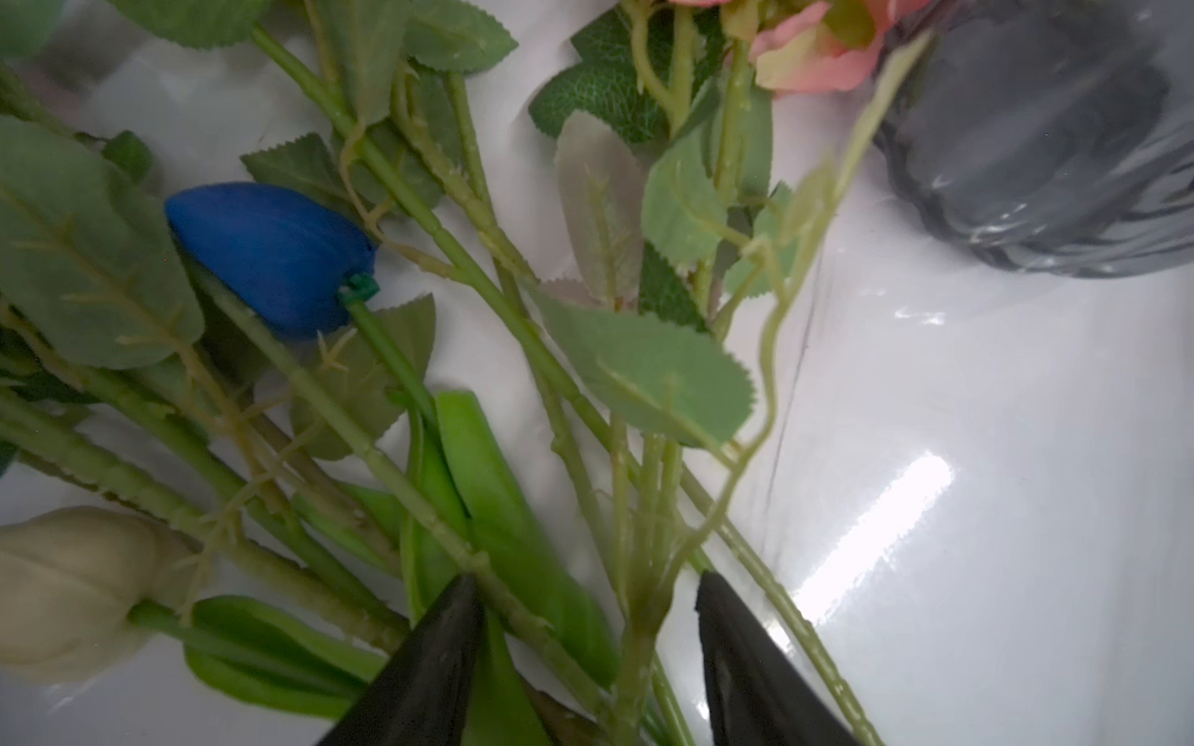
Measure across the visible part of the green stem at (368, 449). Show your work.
Actual size ≈ 13.8 cm
Edge pixels: (201, 267), (606, 710)
Size in the image = sqrt((606 - 201)^2 + (710 - 267)^2) = 600 px
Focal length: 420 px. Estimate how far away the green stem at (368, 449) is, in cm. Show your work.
Distance = focal length * actual size / size in the image = 420 * 13.8 / 600 = 9.7 cm
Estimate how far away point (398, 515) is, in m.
0.109
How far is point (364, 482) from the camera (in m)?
0.116
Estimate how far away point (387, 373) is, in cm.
11.4
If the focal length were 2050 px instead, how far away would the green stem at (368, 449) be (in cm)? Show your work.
Distance = focal length * actual size / size in the image = 2050 * 13.8 / 600 = 47.1 cm
